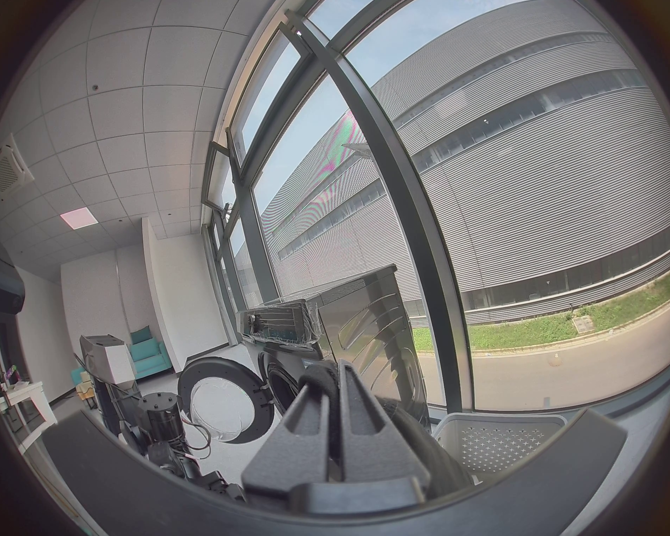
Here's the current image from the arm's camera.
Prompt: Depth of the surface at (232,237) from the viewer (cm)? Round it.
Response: 285

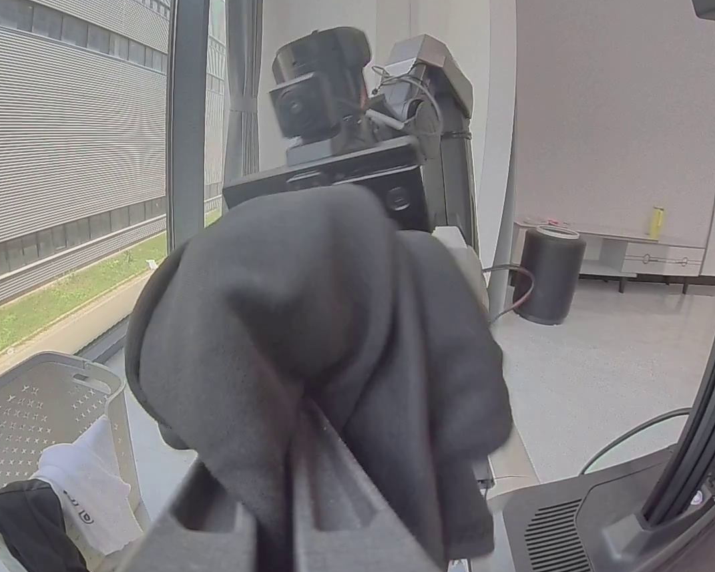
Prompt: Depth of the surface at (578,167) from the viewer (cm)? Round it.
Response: 232

